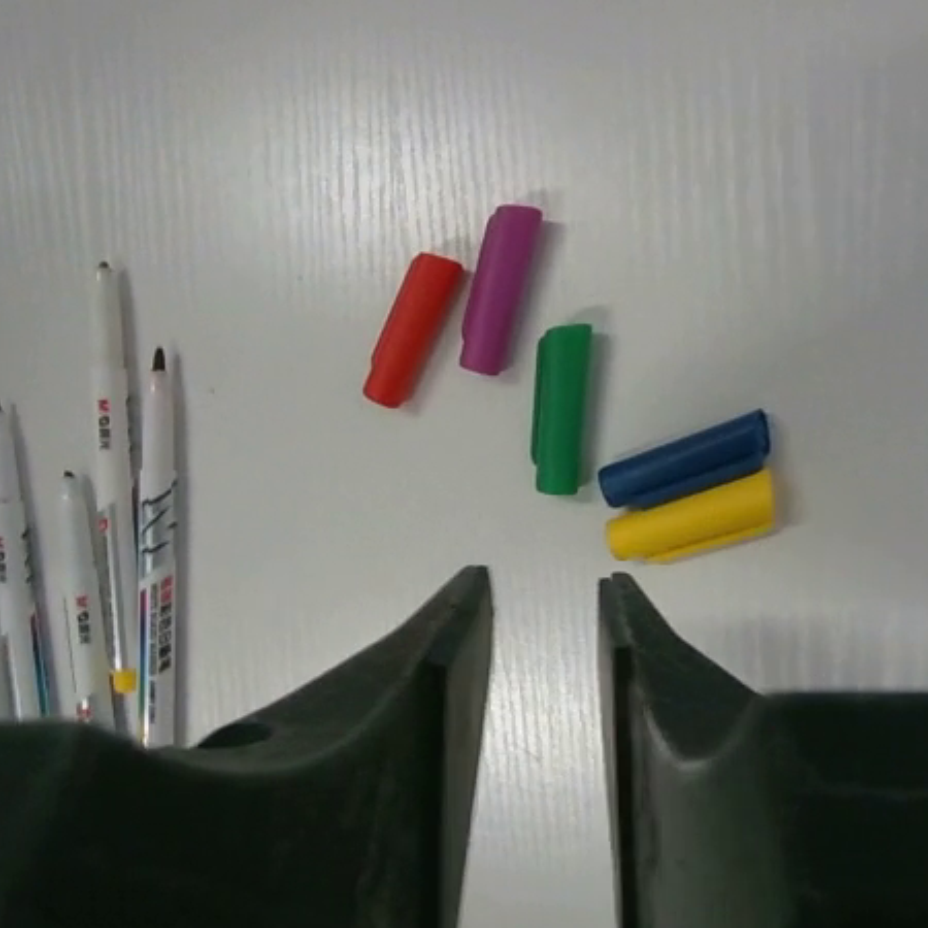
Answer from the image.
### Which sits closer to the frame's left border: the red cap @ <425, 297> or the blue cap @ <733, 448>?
the red cap

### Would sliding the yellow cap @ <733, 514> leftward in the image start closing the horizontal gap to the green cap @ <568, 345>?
yes

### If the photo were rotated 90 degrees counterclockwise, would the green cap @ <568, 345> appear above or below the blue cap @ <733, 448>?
below

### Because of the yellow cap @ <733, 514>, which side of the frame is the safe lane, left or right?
left

